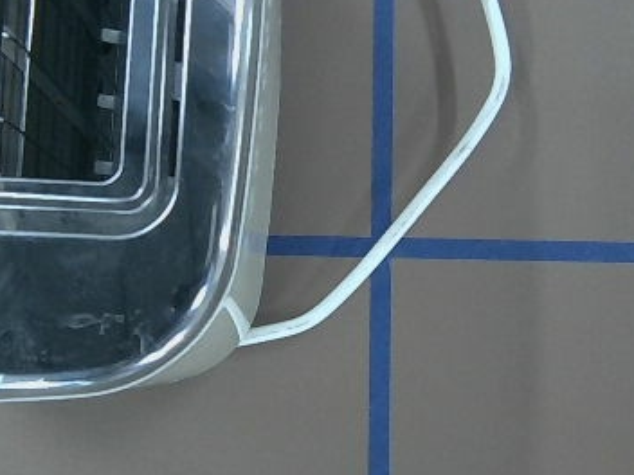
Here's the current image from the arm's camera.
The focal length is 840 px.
Quick one: depth of pixel 200,125?
Roughly 228mm.

Assess if pixel 577,94 is at a larger distance from the camera than pixel 33,13.
Yes.

Which object has the greater depth, pixel 561,333 or pixel 80,265?
Pixel 561,333.

What distance separates pixel 418,175 from the camera?
Roughly 415mm.

Tell me how far into the scene pixel 440,249 sits, measured from the camera.
Roughly 409mm.

